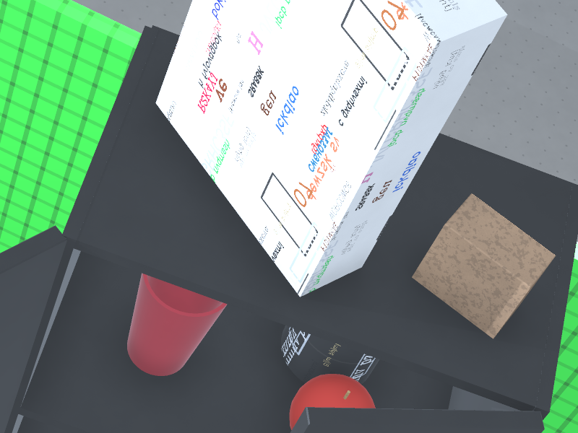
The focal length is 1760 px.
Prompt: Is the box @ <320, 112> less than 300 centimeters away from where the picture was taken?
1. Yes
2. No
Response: 1

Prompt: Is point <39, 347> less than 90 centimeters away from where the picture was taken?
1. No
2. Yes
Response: 1

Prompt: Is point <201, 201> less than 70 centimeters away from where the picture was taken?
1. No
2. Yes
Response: 1

